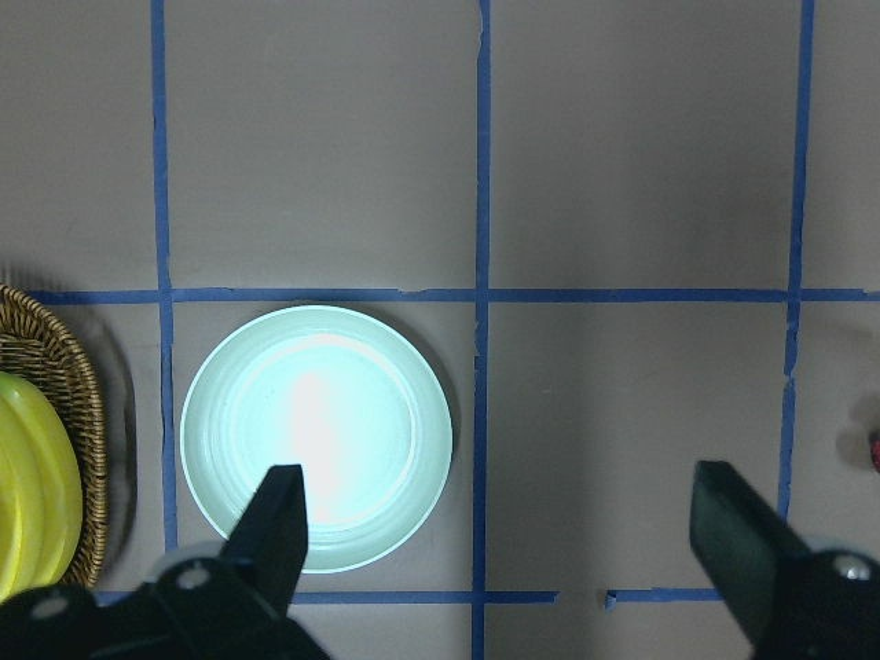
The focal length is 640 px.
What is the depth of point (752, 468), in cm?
50.2
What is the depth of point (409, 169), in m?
0.48
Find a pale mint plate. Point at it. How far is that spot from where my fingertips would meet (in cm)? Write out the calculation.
Where the fingertips would meet: at (497, 483), depth ≈ 15.9 cm
Pale mint plate: at (316, 437), depth ≈ 48.6 cm
Forward = object depth - fingertip depth = 48.6 - 15.9 = 32.7 cm
Right of the fingertips ≈ -11.3 cm
Down from the fingertips ≈ 4.5 cm
Straight-line distance = √(forward² + right² + down²) = √(32.7² + (-11.3)² + 4.5²) = 34.9 cm
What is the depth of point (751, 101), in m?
0.48
